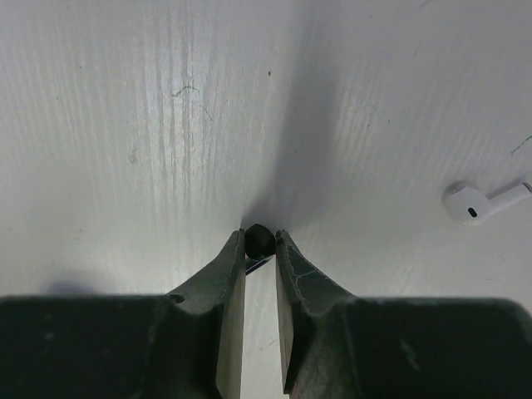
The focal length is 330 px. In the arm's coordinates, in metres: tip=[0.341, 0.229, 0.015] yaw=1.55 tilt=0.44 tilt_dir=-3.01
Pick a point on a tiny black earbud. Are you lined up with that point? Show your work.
Tiny black earbud: pixel (259, 239)
Spot straight below the gripper: (261, 237)
Offset right in the picture ≈ -0.001 m
Offset up in the picture ≈ -0.001 m
Picture right, in the arm's axes = (cos(yaw), sin(yaw)) = (cos(1.55), sin(1.55)) = (0.021, 1.000)
Picture up, in the arm's axes = (-sin(yaw), cos(yaw)) = (-1.000, 0.021)
Move = offset right × picture right + offset up × picture up = -0.001 × (0.021, 1.000) + (-0.001) × (-1.000, 0.021) = (0.001, -0.001) m
Target = tip + move = (0.341, 0.229) + (0.001, -0.001) = (0.342, 0.228) m
Distance to move = √(0.001² + (-0.001)²) = 0.001 m
Lined up (within 0.02 m)? 0.001 < 0.02, so yes
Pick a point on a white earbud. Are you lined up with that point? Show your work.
White earbud: pixel (470, 203)
Spot straight below the gripper: (261, 237)
Offset right in the picture ≈ 0.086 m
Offset up in the picture ≈ 0.023 m
Picture right, in the arm's axes = (cos(yaw), sin(yaw)) = (cos(1.55), sin(1.55)) = (0.021, 1.000)
Picture up, in the arm's axes = (-sin(yaw), cos(yaw)) = (-1.000, 0.021)
Move = offset right × picture right + offset up × picture up = 0.086 × (0.021, 1.000) + 0.023 × (-1.000, 0.021) = (-0.021, 0.086) m
Target = tip + move = (0.341, 0.229) + (-0.021, 0.086) = (0.320, 0.315) m
Distance to move = √((-0.021)² + 0.086²) = 0.089 m
Lined up (within 0.02 m)? 0.089 ≥ 0.02, so no
